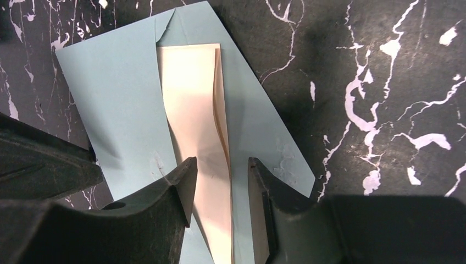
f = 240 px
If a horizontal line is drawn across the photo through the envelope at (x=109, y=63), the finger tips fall below it.
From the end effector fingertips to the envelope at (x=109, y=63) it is 4.1 in.
